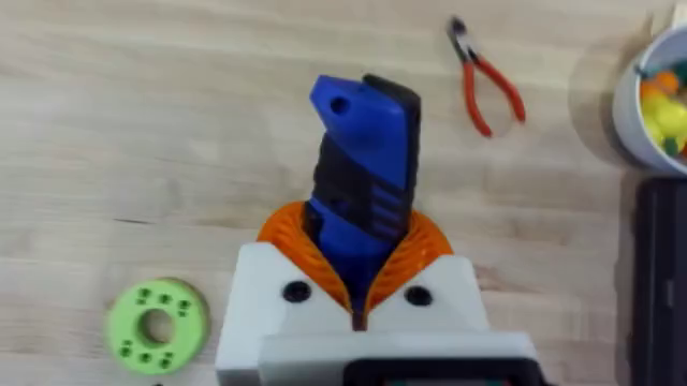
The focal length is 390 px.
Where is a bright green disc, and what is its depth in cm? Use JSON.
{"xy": [148, 357], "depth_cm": 37.9}
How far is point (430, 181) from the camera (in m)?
0.429
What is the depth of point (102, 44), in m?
0.404
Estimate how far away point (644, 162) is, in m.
0.428
